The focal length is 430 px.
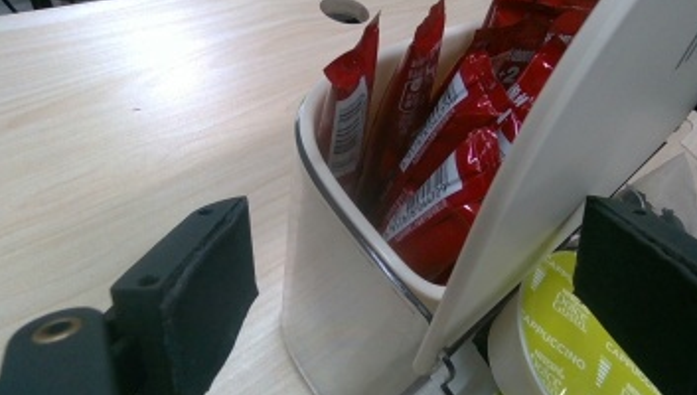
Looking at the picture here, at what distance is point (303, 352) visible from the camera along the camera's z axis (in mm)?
185

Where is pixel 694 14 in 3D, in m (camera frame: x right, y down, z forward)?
(0.050, -0.026, 0.059)

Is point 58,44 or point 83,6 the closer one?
point 58,44

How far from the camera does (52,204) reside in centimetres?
23.7

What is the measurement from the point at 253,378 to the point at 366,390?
81mm

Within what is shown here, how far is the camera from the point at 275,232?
0.823 ft

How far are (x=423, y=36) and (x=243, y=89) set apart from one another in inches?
9.04

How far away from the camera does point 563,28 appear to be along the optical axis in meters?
0.157

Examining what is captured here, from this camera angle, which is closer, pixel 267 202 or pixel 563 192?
pixel 563 192

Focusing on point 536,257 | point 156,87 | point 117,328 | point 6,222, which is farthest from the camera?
point 156,87

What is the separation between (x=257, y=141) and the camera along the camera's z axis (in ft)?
0.958

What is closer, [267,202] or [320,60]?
[267,202]

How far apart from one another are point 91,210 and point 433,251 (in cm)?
20.6

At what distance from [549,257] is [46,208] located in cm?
24.6

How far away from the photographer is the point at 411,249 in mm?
117

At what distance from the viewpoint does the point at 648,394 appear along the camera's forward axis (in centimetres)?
11.1

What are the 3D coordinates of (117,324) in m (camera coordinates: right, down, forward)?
(-0.034, 0.019, 0.066)

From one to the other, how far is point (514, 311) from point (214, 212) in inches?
3.23

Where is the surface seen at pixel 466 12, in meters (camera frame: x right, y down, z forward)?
(0.133, -0.206, 0.468)

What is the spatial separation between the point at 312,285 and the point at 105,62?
0.265 m

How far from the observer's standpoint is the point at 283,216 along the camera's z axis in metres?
0.259

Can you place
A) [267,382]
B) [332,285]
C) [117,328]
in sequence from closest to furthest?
1. [117,328]
2. [332,285]
3. [267,382]

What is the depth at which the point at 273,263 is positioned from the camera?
0.238 meters
